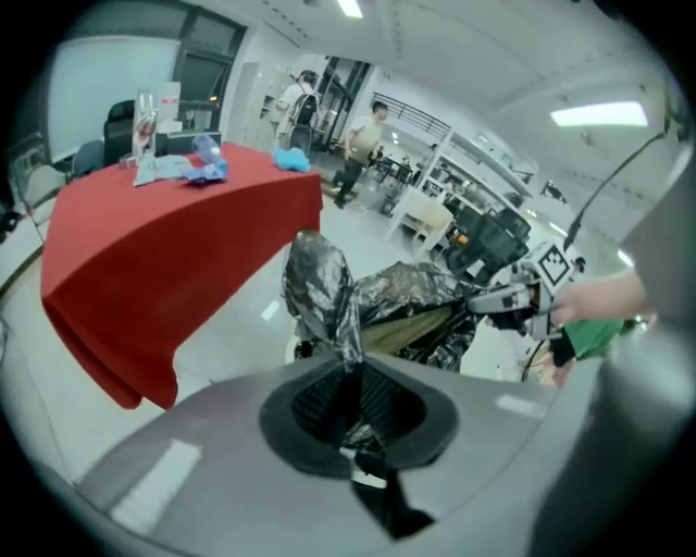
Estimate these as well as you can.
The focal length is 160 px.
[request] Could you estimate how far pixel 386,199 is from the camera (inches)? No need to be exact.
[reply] 124 inches
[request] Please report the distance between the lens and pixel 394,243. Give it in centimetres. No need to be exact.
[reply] 238 centimetres
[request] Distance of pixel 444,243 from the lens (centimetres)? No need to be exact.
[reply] 257 centimetres
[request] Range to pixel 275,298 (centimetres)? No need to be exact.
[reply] 104 centimetres
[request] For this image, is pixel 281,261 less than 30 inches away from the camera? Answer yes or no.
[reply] No
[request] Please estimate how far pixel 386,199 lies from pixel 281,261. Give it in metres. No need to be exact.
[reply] 2.68 metres
